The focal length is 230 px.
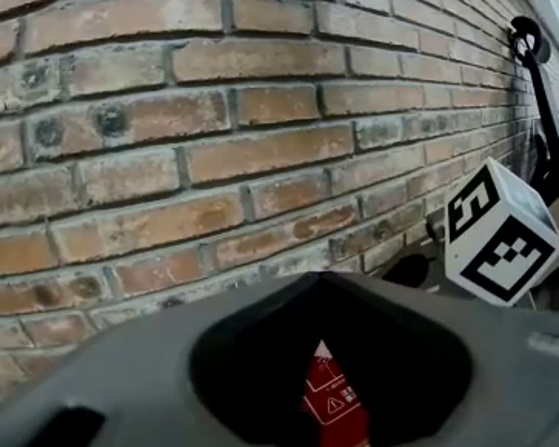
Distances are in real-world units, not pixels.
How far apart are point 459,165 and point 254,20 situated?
0.557m

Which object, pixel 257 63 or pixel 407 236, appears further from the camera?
pixel 407 236

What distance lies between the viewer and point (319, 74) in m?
0.265

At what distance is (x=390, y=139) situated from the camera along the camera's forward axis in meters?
0.349

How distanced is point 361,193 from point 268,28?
0.281 m

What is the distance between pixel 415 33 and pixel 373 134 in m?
0.234

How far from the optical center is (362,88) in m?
0.296

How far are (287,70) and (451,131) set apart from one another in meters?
0.422

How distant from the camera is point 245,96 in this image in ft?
0.805

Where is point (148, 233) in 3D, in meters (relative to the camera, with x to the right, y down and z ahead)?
(-0.154, 0.017, 0.265)

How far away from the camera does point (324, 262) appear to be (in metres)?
0.382

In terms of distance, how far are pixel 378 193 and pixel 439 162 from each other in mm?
199

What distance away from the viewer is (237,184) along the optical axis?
0.283 meters

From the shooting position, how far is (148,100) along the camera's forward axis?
8.33 inches

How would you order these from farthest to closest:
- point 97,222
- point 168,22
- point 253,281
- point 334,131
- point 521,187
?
1. point 253,281
2. point 334,131
3. point 97,222
4. point 168,22
5. point 521,187

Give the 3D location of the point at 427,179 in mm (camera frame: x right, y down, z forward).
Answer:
(309, -81, 423)

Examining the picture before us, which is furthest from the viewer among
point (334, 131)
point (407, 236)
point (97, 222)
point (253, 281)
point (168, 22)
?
point (407, 236)

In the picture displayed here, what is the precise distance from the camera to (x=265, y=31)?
0.220m

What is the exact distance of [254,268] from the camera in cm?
33.7

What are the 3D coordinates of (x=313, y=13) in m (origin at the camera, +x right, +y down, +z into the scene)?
(0.039, -0.278, 0.227)

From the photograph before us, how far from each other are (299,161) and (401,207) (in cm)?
24.4

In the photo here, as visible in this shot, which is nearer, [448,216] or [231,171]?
[448,216]
